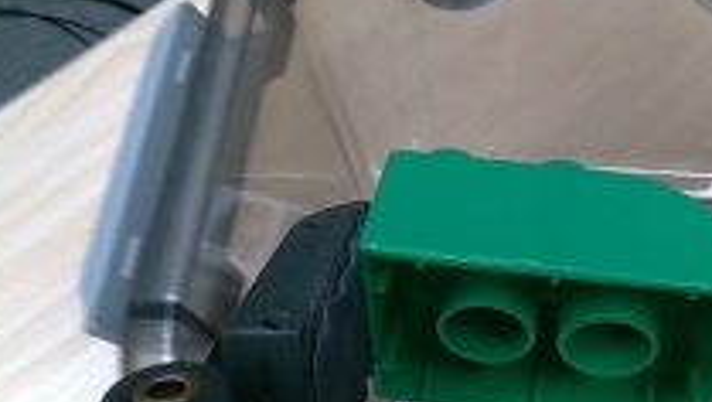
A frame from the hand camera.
**Question:** What depth does the camera see point (18, 260) at?
**Answer:** roughly 0.306 meters

**Question:** Guess how far point (192, 342) is from the lens.
**Answer:** roughly 0.140 meters

**Question:** point (332, 379) or point (114, 69) nearer to camera
**Answer:** point (332, 379)

**Question:** Point (25, 243) is how far from the camera?
**Answer:** roughly 0.309 meters

